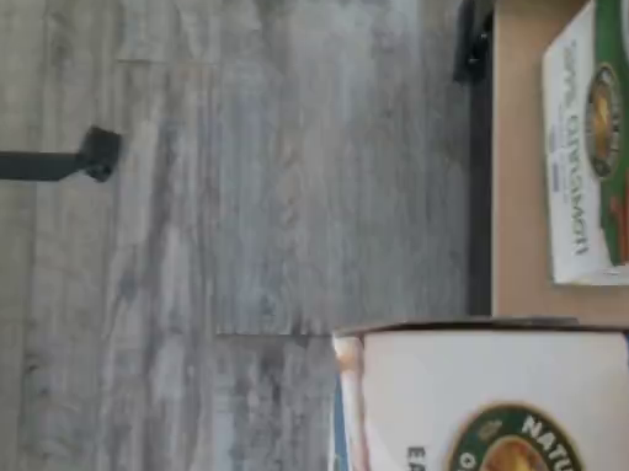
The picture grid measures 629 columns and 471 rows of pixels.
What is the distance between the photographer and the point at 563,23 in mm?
417

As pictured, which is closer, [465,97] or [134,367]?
[134,367]

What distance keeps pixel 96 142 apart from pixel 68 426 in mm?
180

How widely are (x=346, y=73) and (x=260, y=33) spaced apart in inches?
2.48

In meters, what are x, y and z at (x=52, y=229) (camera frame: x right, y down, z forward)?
(-0.166, -0.004, 0.482)

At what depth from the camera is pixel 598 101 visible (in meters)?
0.323

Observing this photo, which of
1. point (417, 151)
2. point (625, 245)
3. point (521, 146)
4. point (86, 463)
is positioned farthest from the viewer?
point (417, 151)

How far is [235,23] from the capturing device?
0.505 metres

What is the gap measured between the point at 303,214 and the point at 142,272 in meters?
0.109

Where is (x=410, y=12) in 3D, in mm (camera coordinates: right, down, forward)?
(65, -149, 506)

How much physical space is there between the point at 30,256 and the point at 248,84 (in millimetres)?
178

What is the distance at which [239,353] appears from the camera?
46.6 cm

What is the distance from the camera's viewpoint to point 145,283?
1.557ft

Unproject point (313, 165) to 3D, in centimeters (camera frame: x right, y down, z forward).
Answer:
(-0.1, -4.6, 48.8)

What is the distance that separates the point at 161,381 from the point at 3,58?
0.777 ft

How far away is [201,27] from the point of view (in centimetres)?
50.5

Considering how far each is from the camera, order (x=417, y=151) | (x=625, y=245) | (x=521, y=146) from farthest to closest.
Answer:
(x=417, y=151), (x=521, y=146), (x=625, y=245)

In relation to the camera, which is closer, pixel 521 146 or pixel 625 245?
pixel 625 245

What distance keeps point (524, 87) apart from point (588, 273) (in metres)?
0.121

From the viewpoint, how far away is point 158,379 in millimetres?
464

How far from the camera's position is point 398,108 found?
495mm

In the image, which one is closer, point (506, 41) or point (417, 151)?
point (506, 41)

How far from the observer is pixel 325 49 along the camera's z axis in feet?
1.646
